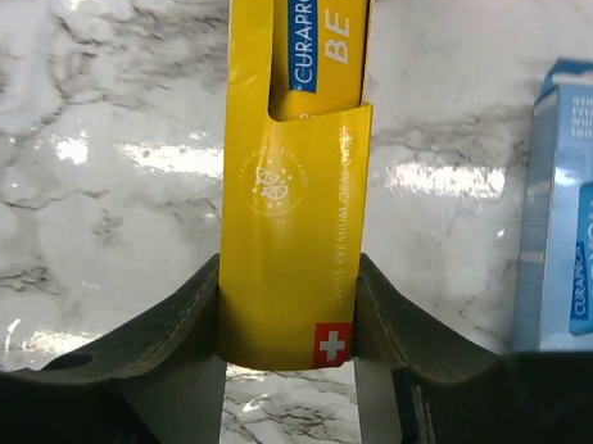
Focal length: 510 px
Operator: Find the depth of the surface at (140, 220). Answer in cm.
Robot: Approximately 25.0 centimeters
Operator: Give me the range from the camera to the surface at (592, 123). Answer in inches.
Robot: Approximately 7.9 inches
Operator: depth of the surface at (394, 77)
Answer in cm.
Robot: Approximately 24.1 centimeters
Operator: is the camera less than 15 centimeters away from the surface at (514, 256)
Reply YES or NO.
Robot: NO
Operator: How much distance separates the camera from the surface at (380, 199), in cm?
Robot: Approximately 24.0 centimeters
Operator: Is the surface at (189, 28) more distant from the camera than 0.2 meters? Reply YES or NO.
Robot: YES
